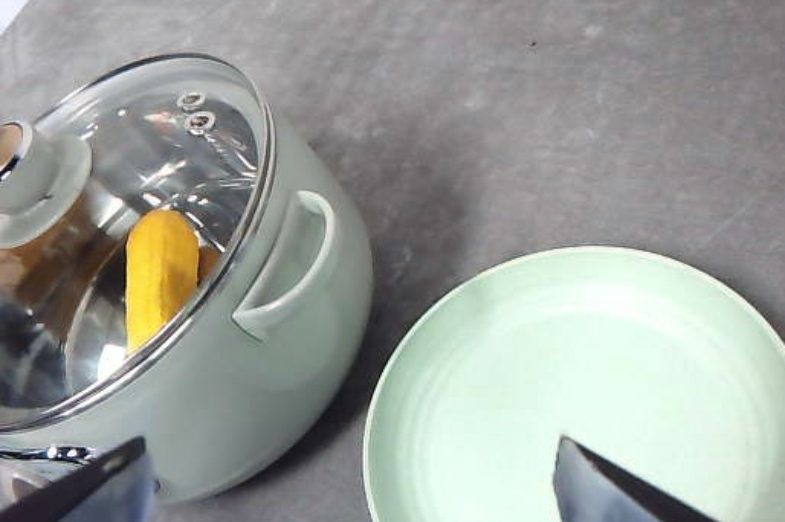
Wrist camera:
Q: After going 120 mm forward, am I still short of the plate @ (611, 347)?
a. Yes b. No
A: a. Yes
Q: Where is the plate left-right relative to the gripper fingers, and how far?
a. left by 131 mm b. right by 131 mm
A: b. right by 131 mm
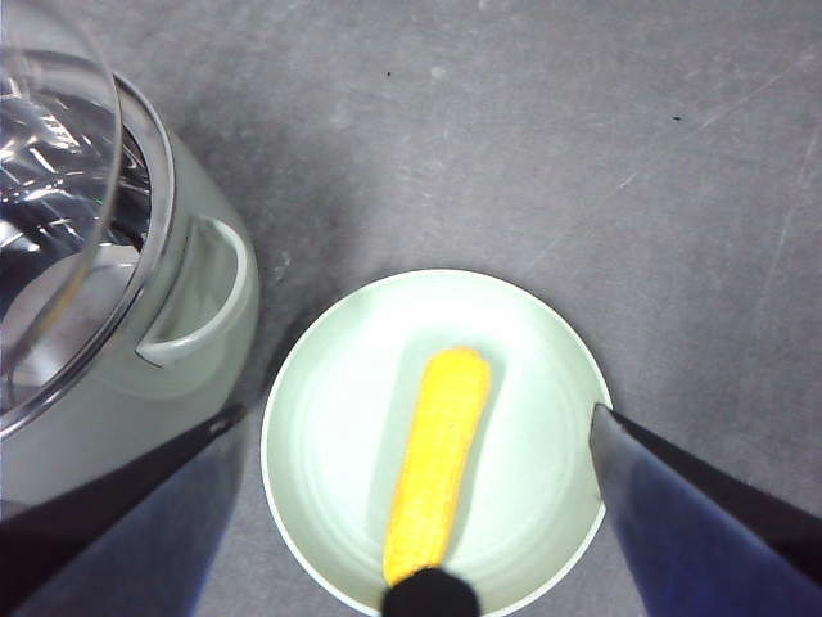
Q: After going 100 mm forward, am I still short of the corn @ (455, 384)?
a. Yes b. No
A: a. Yes
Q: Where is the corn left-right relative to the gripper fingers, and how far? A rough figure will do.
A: right by 20 mm
